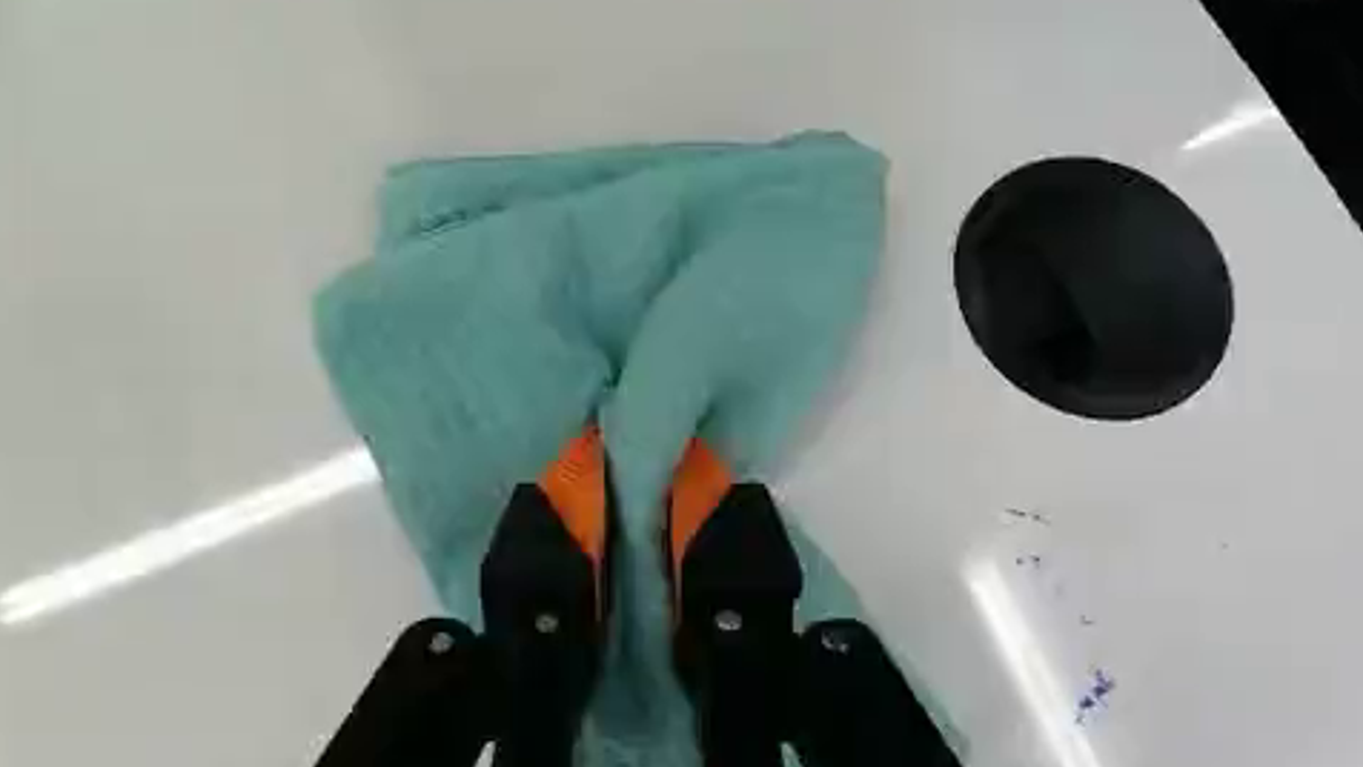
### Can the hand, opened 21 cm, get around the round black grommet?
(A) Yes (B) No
(A) Yes

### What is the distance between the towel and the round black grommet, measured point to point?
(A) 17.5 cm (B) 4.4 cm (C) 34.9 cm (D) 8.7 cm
(A) 17.5 cm

